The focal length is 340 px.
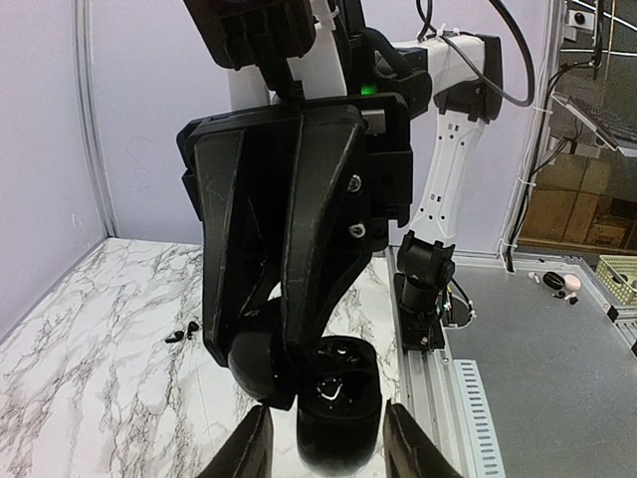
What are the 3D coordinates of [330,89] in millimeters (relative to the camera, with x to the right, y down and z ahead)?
(3, -65, 130)

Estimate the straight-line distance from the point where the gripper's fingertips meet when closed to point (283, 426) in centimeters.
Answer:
32.9

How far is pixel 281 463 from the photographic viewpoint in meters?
0.327

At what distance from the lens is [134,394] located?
38.5 cm

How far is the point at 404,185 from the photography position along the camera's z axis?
0.459 feet

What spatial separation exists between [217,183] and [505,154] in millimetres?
685

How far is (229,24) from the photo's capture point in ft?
0.284

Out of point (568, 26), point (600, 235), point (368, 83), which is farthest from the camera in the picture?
point (600, 235)

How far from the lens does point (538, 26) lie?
0.475m

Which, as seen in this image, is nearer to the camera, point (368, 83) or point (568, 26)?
point (368, 83)

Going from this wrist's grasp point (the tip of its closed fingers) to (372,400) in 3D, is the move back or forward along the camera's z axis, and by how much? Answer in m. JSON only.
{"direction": "back", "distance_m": 0.019}

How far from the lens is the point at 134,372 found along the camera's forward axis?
41.7cm

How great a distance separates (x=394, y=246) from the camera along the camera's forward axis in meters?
0.758

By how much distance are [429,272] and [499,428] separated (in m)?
0.248

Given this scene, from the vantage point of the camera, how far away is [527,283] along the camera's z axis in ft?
2.106

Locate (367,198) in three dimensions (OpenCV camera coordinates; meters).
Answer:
(0.016, -0.017, 0.123)

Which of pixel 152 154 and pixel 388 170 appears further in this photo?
pixel 152 154

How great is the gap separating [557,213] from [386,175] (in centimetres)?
290.9

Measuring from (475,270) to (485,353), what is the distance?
24.7 cm

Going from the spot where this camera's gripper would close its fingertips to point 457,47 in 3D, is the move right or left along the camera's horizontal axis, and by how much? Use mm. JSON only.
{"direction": "right", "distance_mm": 139}

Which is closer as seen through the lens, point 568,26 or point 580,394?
point 580,394

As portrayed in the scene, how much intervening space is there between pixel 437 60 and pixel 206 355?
1.570 ft

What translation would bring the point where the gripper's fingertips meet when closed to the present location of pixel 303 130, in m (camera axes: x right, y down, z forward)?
(-0.008, -0.092, 0.016)

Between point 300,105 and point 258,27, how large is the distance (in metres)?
0.042

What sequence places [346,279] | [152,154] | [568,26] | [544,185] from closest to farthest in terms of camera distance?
[346,279] < [568,26] < [152,154] < [544,185]

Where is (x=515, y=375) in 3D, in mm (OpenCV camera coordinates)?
(294, 201, 435)

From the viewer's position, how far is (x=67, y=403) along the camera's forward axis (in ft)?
1.136
